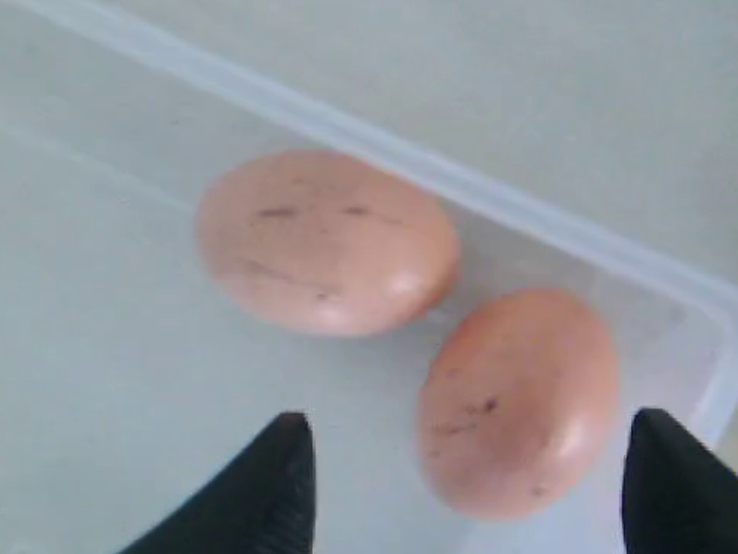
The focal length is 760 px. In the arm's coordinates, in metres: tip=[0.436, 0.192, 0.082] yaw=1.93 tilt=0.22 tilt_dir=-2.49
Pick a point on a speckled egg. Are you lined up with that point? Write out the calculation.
Speckled egg: at (519, 401)
Going straight down, the gripper lands at: (480, 386)
Offset right in the picture ≈ 0.008 m
Offset up in the picture ≈ -0.003 m
Picture right, in the arm's axes = (cos(yaw), sin(yaw)) = (cos(1.93), sin(1.93)) = (-0.352, 0.936)
Picture up, in the arm's axes = (-sin(yaw), cos(yaw)) = (-0.936, -0.352)
Move = offset right × picture right + offset up × picture up = 0.008 × (-0.352, 0.936) + (-0.003) × (-0.936, -0.352) = (0.000, 0.009) m
New position = tip + move = (0.436, 0.192) + (0.000, 0.009) = (0.436, 0.201) m
Distance to move = √(0.000² + 0.009²) = 0.009 m
Lined up (within 0.02 m)? 0.009 < 0.02, so yes
